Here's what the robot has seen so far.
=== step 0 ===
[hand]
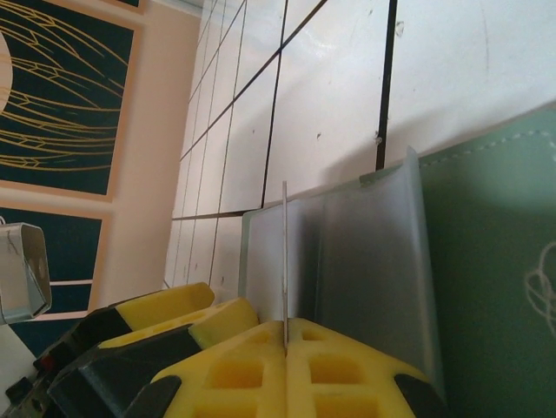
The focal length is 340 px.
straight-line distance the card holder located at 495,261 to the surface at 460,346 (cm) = 2.0
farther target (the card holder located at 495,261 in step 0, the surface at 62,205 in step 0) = surface at 62,205 in step 0
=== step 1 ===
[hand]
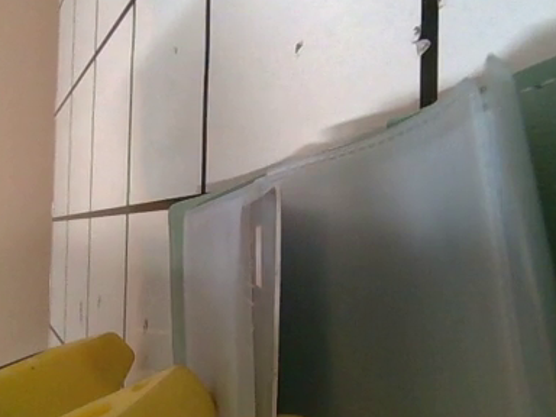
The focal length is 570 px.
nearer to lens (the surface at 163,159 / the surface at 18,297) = surface at 163,159
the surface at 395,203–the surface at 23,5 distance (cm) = 61.2
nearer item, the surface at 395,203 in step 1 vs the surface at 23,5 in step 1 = surface at 395,203 in step 1
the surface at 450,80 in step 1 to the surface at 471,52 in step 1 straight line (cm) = 0.5
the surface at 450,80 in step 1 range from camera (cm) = 8.8
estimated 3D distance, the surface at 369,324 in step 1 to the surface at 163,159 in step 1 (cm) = 14.6
